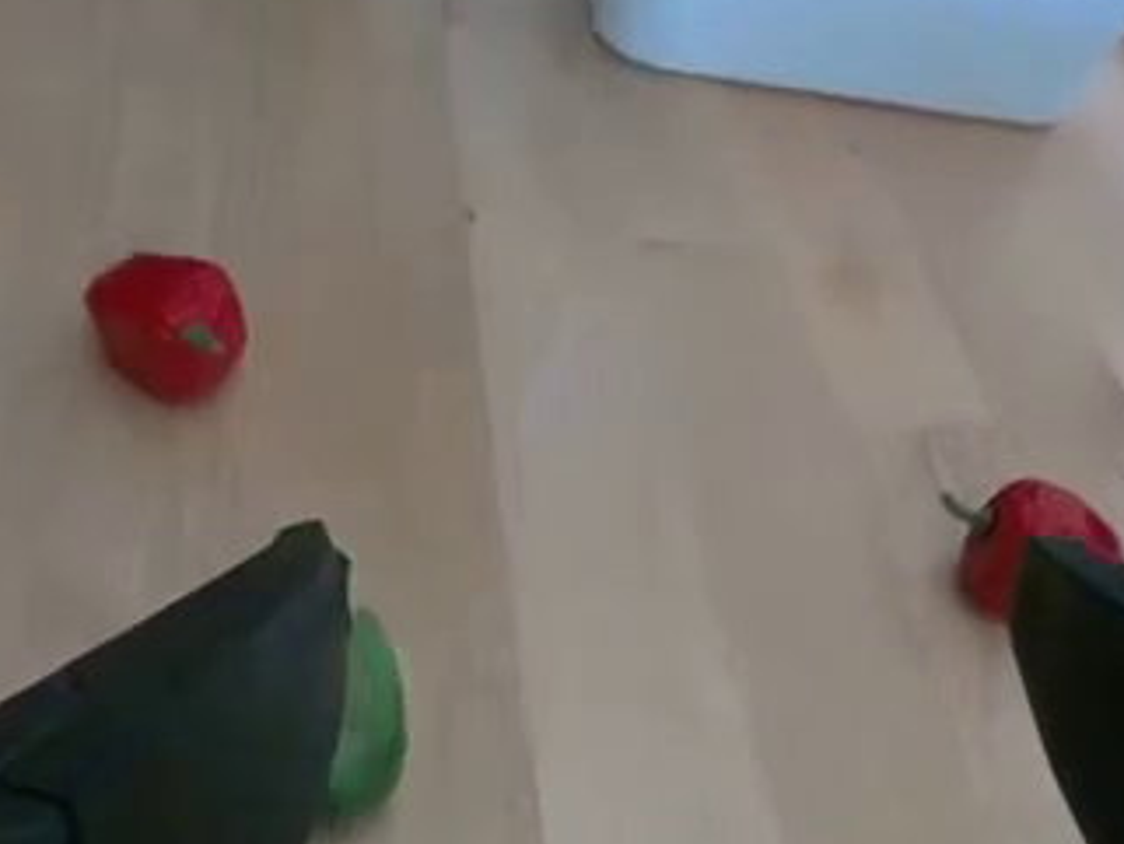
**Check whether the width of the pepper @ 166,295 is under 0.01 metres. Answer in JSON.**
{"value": false}

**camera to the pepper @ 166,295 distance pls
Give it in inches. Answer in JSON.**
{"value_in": 9.6}

